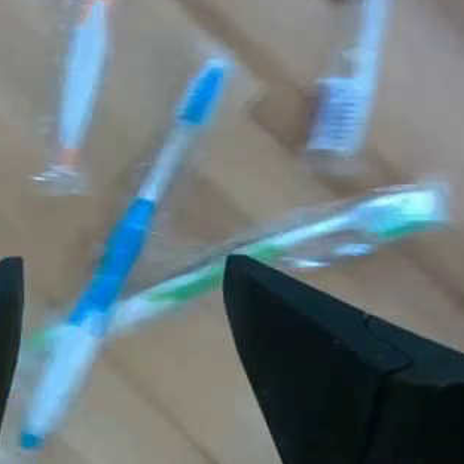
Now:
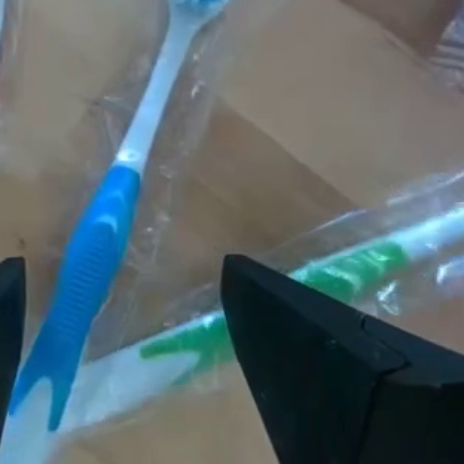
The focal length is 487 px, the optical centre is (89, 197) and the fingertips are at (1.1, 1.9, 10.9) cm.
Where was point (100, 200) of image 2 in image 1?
[130, 216]
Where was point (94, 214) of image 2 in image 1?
[126, 223]
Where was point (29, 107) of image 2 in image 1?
[97, 162]
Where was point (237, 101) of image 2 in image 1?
[207, 170]
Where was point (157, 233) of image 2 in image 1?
[157, 234]
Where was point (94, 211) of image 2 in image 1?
[126, 222]
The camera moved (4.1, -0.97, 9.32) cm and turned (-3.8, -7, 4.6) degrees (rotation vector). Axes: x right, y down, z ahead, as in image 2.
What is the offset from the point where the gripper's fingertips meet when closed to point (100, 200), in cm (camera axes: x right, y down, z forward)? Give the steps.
Match in image 1: (130, 216)
Lens distortion: small
Corrected for the turn = (130, 216) rotated by (3.8, 7, -4.6) degrees = (191, 178)
Disparity in x = 191 − 100 = 91 px
Pixels from centre = 191 − 89 = 102 px
Depth = (focal length × move right − pixels from centre × move ahead) / disparity = (487 × 4.1 − 102 × 9.32) / 91 = (1996.7 − 950.64) / 91 = 1046.06 / 91 = 11.5 cm
Right of the camera = (x − centre x) × depth / focal length = (100 − 89) × 11.5 / 487 = 0.3 cm
Down from the camera = (y − centre y) × depth / focal length = (200 − 197) × 11.5 / 487 = 0.1 cm
Offset = (right, down, depth) − fingertips = (0.3, 0.1, 11.5) − (1.1, 1.9, 10.9) = (-0.8, -1.8, 0.6) cm
Is that point where the fingertips would close? maybe
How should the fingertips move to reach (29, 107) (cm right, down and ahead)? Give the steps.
Match in image 1: (97, 162)
Lens distortion: small
Corrected for the turn = (97, 162) rotated by (3.8, 7, -4.6) degrees = (153, 126)
Disparity in x = 153 − 29 = 124 px
Pixels from centre = 153 − 89 = 64 px
Depth = (focal length × move right − pixels from centre × move ahead) / disparity = (487 × 4.1 − 64 × 9.32) / 124 = (1996.7 − 596.48) / 124 = 1400.22 / 124 = 11.3 cm
Right of the camera = (x − centre x) × depth / focal length = (29 − 89) × 11.3 / 487 = -1.4 cm
Down from the camera = (y − centre y) × depth / focal length = (107 − 197) × 11.3 / 487 = -2.1 cm
Offset = (right, down, depth) − fingertips = (-1.4, -2.1, 11.3) − (1.1, 1.9, 10.9) = (-2.5, -4.0, 0.4) cm
Is that point where the fingertips would close? no
